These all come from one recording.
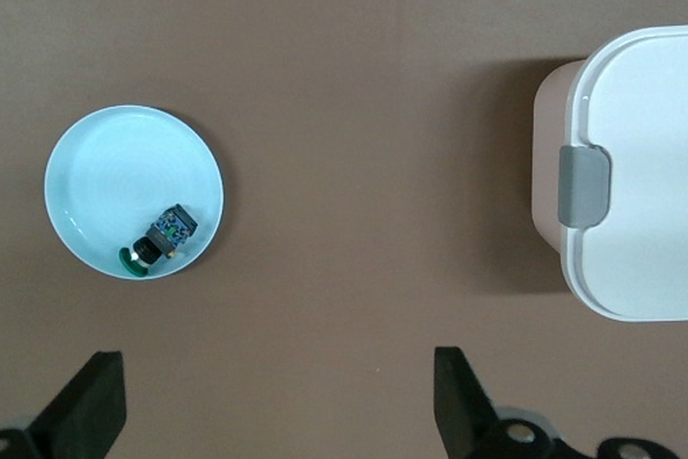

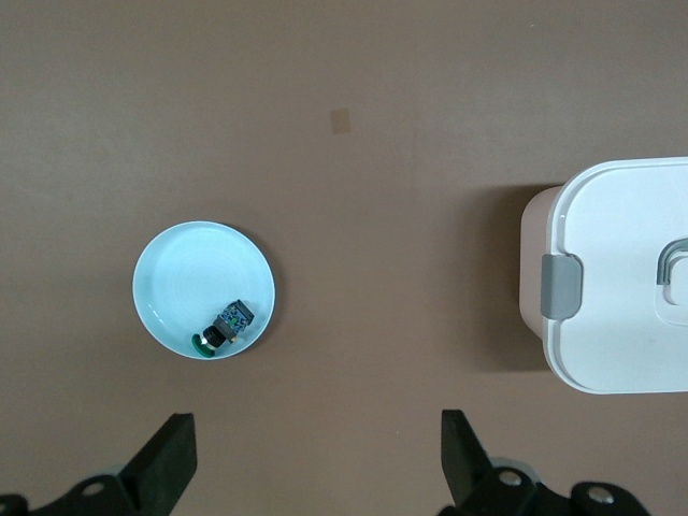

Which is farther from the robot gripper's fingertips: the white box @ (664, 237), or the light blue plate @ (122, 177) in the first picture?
the light blue plate
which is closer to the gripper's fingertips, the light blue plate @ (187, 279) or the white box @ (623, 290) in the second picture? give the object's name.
the white box
